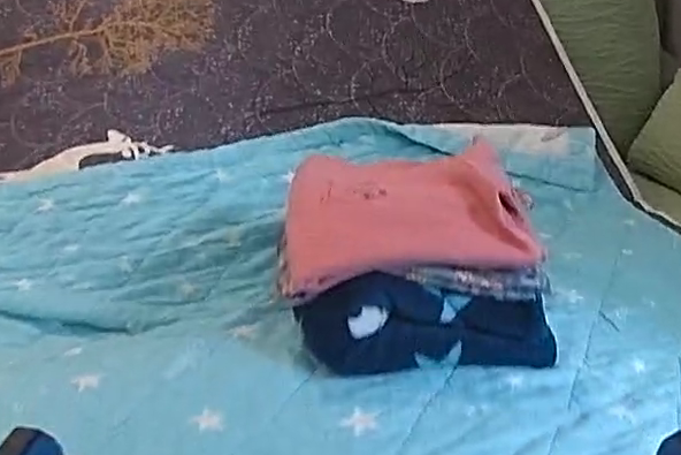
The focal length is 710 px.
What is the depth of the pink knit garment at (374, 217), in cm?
50.8
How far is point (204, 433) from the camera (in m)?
0.455
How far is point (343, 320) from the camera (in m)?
0.490
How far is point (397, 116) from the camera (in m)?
1.009
